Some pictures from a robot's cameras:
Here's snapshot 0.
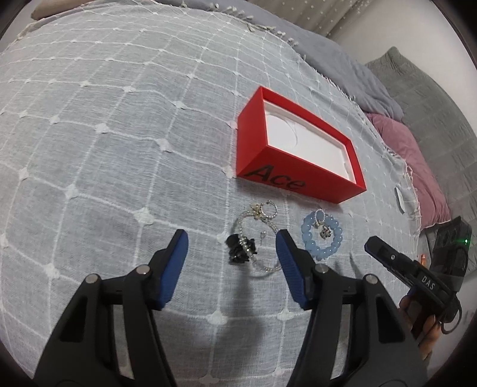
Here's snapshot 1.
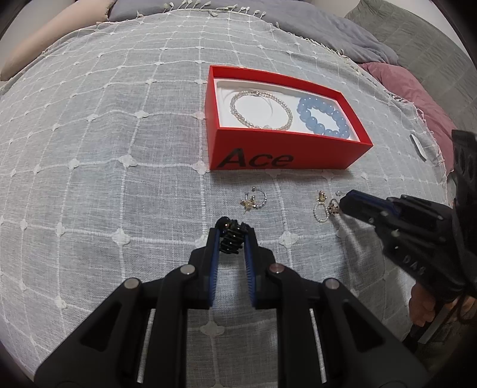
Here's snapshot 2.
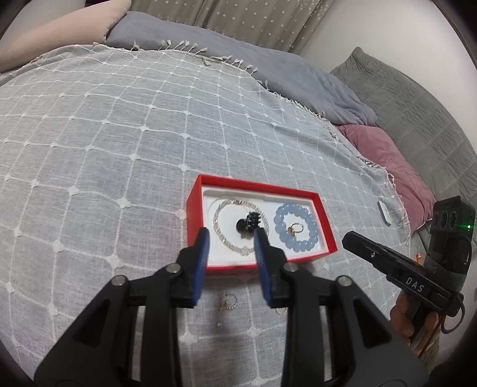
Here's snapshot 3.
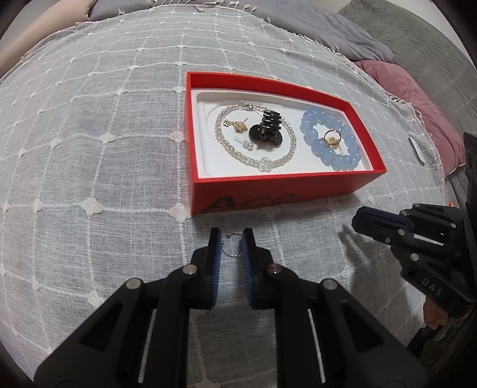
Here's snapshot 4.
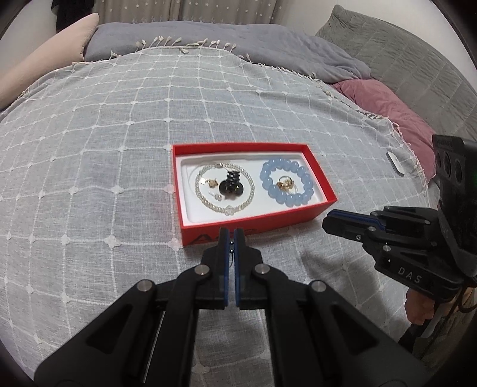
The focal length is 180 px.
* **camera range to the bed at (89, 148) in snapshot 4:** 0.222m.
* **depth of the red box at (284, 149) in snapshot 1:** 0.153m.
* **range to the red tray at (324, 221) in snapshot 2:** 0.232m.
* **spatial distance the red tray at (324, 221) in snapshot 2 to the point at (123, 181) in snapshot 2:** 0.272m.
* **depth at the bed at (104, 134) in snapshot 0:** 0.144m.
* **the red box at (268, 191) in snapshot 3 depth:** 0.112m.
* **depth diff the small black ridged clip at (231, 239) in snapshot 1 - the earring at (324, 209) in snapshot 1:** -0.058m.
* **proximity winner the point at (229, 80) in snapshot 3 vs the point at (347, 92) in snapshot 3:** The point at (229, 80) in snapshot 3.
